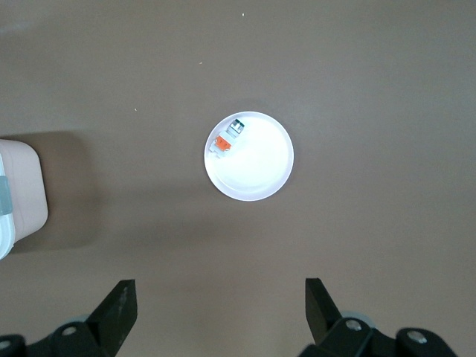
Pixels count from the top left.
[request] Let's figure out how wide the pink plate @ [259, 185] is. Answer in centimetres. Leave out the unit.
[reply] 18.7
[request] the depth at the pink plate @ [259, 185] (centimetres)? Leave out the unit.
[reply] 61.4
